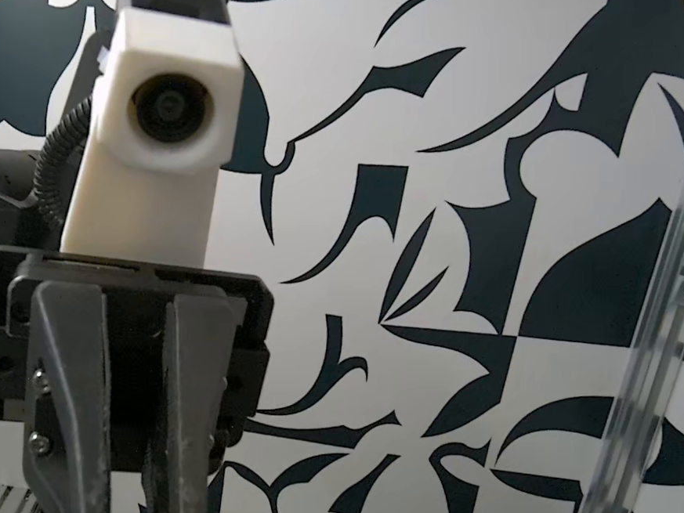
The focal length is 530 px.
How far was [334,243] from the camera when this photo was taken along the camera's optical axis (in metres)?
0.67

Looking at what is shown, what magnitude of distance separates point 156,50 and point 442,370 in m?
0.66

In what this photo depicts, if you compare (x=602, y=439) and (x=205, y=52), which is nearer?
(x=205, y=52)

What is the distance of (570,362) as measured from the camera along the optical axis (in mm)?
765

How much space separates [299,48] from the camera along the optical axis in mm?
619

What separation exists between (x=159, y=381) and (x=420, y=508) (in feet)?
2.21

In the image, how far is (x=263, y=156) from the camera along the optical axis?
2.071 ft

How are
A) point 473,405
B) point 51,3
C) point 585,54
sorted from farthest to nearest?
point 473,405, point 585,54, point 51,3

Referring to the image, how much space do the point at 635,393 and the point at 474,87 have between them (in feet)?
1.29

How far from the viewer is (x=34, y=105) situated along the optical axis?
1.810 ft

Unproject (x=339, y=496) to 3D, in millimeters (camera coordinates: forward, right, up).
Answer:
(737, -8, -306)

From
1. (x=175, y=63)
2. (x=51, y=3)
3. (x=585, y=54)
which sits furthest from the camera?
(x=585, y=54)

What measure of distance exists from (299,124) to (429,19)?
6.58 inches

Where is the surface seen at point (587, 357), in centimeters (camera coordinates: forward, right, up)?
(76.9, 27.5, -11.8)

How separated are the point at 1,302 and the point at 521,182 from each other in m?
0.63

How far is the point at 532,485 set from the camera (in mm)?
789

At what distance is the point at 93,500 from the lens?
0.11 meters

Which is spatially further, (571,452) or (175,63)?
(571,452)

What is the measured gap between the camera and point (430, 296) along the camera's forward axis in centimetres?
71.1

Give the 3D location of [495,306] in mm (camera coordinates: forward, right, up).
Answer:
(731, 168, -59)

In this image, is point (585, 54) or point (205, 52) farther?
point (585, 54)

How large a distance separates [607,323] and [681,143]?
19.7 centimetres

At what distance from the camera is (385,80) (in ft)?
2.13
